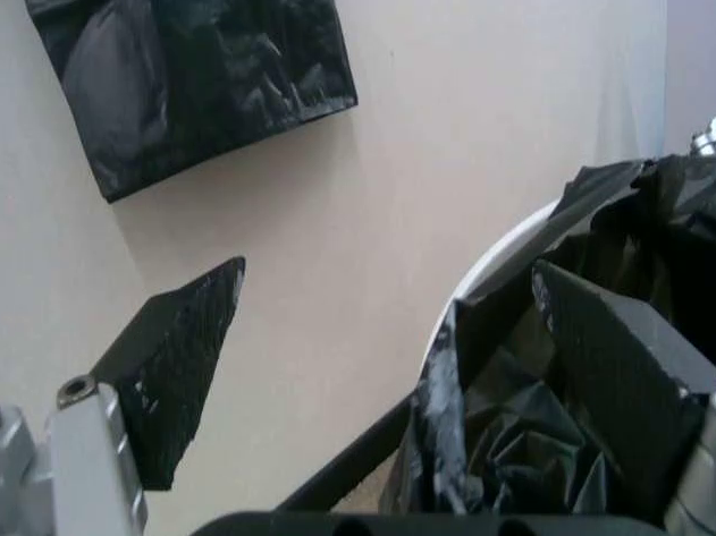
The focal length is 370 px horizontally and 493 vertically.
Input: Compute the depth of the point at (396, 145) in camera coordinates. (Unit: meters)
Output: 0.535 meters
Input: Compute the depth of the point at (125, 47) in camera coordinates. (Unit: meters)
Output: 0.311 meters
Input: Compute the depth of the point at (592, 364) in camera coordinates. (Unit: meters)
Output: 0.095 meters
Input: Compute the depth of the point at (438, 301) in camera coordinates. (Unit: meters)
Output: 0.622 meters
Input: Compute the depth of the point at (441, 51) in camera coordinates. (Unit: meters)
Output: 0.556 meters
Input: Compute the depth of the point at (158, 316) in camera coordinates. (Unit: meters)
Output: 0.087 meters
